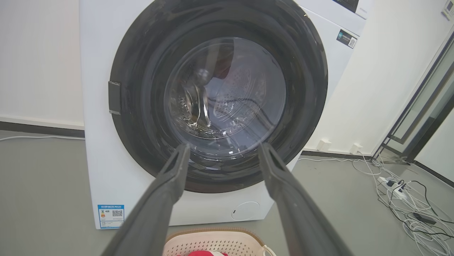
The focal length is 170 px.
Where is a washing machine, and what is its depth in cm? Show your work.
Pixel: (211, 73)
Endpoints: (84, 114), (320, 114)
Span in the image = 320 - 84 = 236 px
Real span ≈ 54.3 cm
Distance = focal length × real span / span in the image = 170 × 54.3 / 236 = 39.1 cm
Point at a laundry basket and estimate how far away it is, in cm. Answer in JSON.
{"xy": [232, 241], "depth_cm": 48.3}
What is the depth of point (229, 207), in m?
0.57
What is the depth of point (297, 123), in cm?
44.6
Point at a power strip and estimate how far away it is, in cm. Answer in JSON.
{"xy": [401, 195], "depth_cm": 99.1}
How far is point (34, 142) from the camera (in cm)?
75.5
